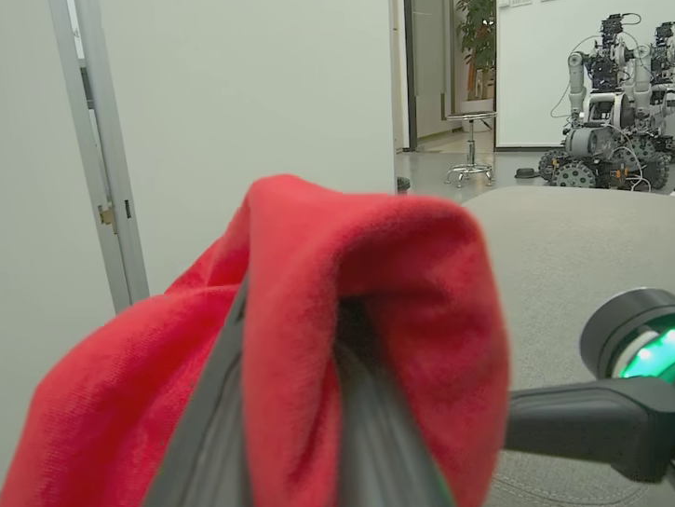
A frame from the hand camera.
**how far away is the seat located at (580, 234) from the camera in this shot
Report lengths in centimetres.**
87.8

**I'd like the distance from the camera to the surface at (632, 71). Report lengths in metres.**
2.779

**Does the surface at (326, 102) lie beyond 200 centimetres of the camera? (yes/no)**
no

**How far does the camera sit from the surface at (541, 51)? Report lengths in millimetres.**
3868

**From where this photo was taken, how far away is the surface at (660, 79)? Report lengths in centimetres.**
314.2

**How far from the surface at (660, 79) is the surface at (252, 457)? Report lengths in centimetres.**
393.4

